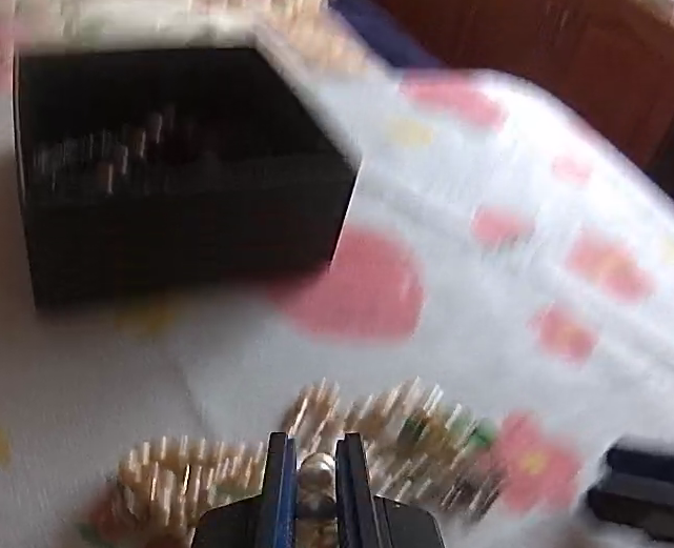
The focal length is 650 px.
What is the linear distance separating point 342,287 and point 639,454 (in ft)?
0.47

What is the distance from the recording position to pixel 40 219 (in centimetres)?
20.1

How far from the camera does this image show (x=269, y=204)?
243 millimetres

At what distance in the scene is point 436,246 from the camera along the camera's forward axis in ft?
1.05

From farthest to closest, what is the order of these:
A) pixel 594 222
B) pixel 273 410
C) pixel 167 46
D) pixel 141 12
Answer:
pixel 141 12
pixel 594 222
pixel 167 46
pixel 273 410

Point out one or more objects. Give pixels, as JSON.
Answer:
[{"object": "pearl strand", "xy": [315, 485]}]

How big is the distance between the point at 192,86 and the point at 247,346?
0.496ft

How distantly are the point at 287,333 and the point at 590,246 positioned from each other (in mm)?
196

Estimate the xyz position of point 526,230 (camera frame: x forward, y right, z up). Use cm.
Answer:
(34.9, 10.5, 2.4)

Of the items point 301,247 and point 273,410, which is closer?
point 273,410

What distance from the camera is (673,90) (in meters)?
1.23

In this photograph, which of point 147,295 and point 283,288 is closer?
point 147,295

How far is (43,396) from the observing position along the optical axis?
206mm

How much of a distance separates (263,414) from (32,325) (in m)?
0.10

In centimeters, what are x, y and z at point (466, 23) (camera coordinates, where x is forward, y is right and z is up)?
(171.2, 36.8, 70.7)

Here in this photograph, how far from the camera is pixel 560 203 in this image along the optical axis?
1.252 ft

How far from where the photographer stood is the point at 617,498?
0.19m

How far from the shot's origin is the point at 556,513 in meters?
0.22
